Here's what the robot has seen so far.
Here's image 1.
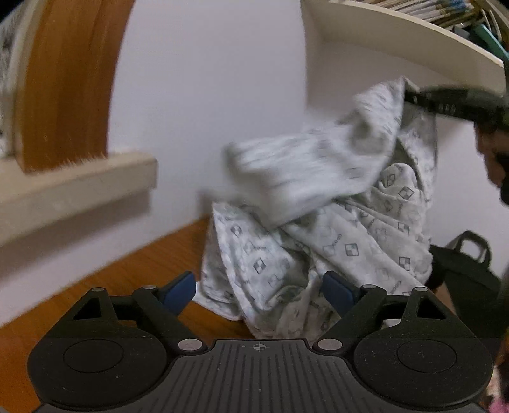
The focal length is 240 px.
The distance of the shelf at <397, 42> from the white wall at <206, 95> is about 51.6 cm.
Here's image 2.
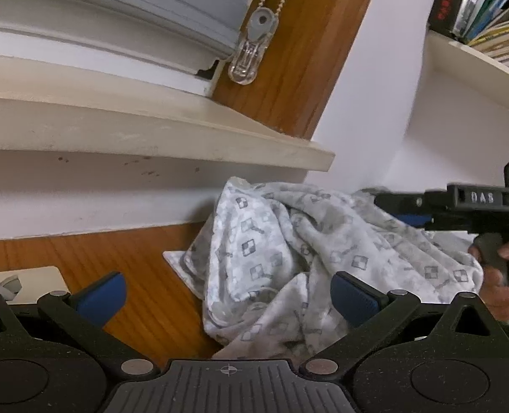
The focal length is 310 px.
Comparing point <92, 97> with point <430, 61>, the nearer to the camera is point <92, 97>.
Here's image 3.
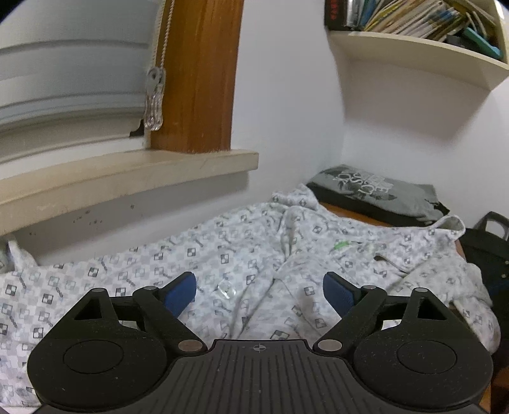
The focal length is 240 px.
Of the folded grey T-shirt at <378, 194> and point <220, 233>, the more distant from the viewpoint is the folded grey T-shirt at <378, 194>.
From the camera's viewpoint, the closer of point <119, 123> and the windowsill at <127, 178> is the windowsill at <127, 178>.
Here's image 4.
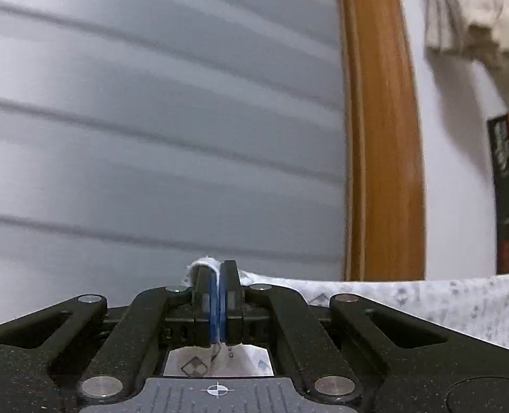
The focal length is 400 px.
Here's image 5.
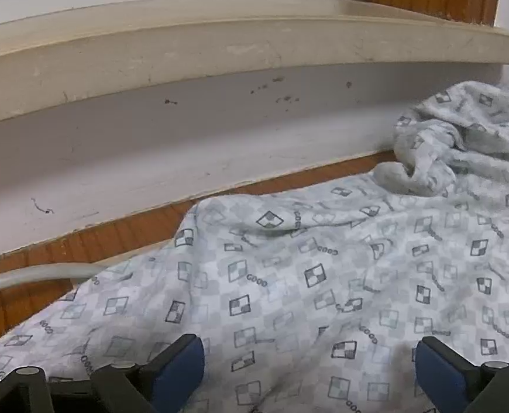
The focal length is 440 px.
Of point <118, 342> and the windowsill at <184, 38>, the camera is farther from the windowsill at <184, 38>.
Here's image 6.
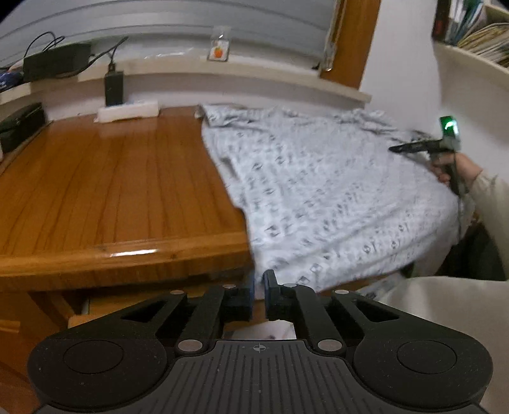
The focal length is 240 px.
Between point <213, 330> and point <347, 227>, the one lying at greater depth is point <347, 227>.
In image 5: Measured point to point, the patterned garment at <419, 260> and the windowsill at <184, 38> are 14.7 cm apart.
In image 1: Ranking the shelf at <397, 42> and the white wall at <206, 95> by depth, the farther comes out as the shelf.
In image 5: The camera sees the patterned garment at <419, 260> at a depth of 19.6 cm.
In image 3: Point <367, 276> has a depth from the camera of 24.1 cm.
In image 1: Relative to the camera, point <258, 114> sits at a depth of 40.3 cm.
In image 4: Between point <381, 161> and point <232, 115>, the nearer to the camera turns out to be point <232, 115>.
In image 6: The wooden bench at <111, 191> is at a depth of 21.6 cm.
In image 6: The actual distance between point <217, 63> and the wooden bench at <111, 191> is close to 36.9 cm.
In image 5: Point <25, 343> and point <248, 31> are 16.4 cm apart.
